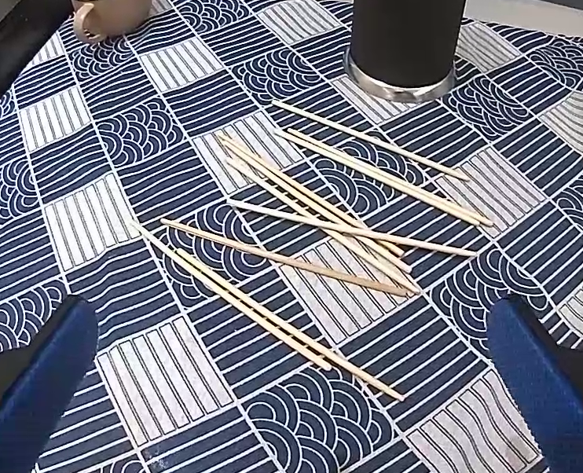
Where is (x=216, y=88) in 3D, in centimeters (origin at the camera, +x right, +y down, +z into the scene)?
(-7.5, -14.5, 46.0)

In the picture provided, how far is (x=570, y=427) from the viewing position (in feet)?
0.241

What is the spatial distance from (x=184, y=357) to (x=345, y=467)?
0.422 ft

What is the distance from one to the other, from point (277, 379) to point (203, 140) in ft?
0.734

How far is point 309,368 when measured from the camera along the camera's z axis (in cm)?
31.2

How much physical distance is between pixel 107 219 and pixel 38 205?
74 mm

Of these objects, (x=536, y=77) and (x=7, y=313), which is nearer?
(x=7, y=313)

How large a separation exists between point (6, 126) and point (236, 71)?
0.844 ft

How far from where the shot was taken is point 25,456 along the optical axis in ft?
0.244

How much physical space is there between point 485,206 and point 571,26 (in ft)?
1.204

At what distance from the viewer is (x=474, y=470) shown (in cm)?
26.8

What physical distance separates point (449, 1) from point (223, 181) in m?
0.250

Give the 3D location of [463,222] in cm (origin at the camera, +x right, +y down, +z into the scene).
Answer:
(13.6, -0.8, 36.8)

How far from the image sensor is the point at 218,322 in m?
0.331

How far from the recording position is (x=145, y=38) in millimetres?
512

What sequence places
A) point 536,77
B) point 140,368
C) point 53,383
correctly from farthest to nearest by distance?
point 536,77
point 140,368
point 53,383

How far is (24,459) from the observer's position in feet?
0.242

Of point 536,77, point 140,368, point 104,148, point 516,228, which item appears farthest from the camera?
point 536,77

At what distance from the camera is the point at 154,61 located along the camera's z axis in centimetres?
48.7

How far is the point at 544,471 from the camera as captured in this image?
0.259m

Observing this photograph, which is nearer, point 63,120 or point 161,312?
point 161,312

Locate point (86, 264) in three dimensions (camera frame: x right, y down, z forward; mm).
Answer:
(-160, 26, 357)

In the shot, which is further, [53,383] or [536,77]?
[536,77]
